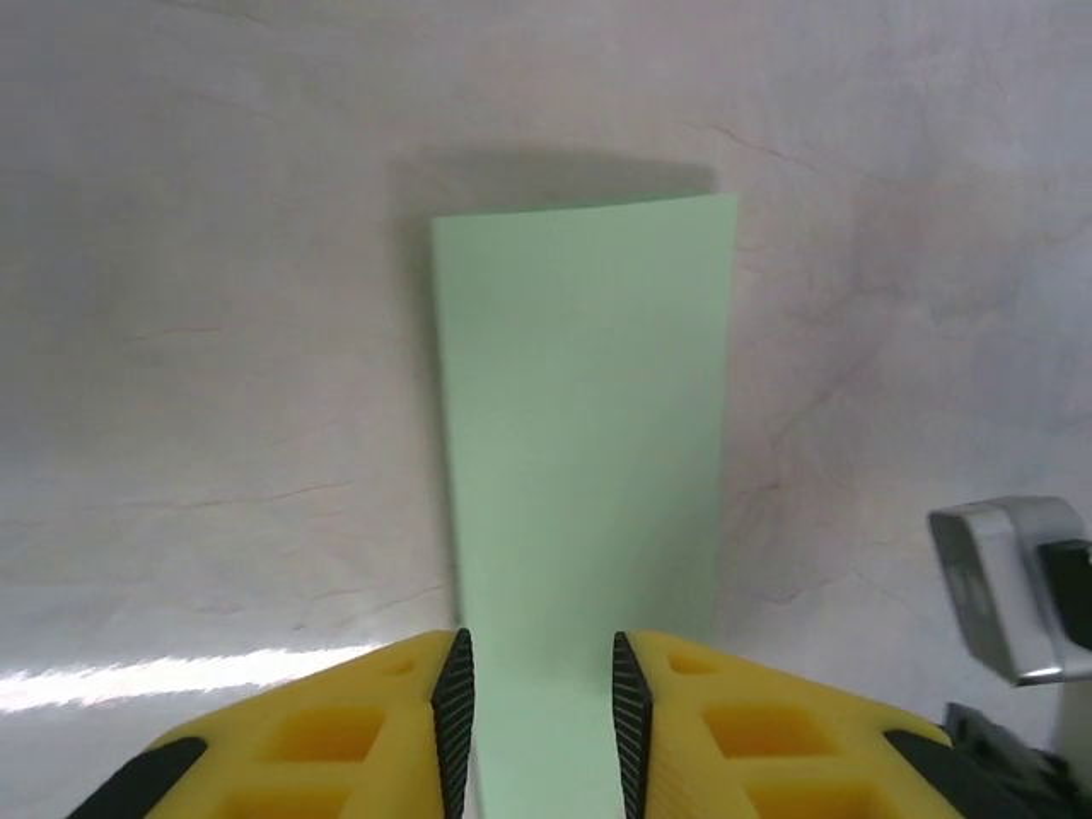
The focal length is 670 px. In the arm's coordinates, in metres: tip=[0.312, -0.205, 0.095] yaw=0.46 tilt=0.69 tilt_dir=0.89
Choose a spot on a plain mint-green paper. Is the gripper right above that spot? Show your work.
Plain mint-green paper: at (582, 316)
Where the gripper would land: (345, 521)
Gap right in the image: about 0.066 m
Gap up in the image: about 0.044 m
Image right, in the arm's axes = (cos(yaw), sin(yaw)) = (cos(0.46), sin(0.46)) = (0.896, 0.444)
Image up, in the arm's axes = (-sin(yaw), cos(yaw)) = (-0.444, 0.896)
Move = gap right * image right + gap up * image up = 0.066 * (0.896, 0.444) + 0.044 * (-0.444, 0.896) = (0.040, 0.069) m
New position = tip + move = (0.312, -0.205) + (0.040, 0.069) = (0.352, -0.136) m
Length of the move = sqrt(0.040^2 + 0.069^2) = 0.080 m
Lined up (within 0.02 m)? 0.080 >= 0.02, so no
